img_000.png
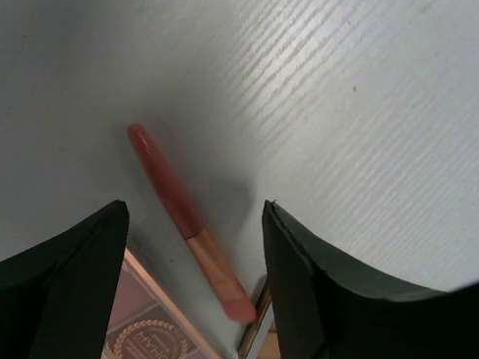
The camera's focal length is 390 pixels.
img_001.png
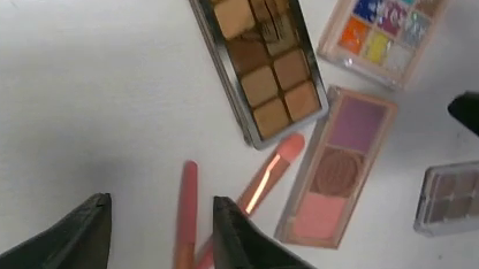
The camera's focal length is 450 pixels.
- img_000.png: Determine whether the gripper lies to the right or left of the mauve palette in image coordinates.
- right
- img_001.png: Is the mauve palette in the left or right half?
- right
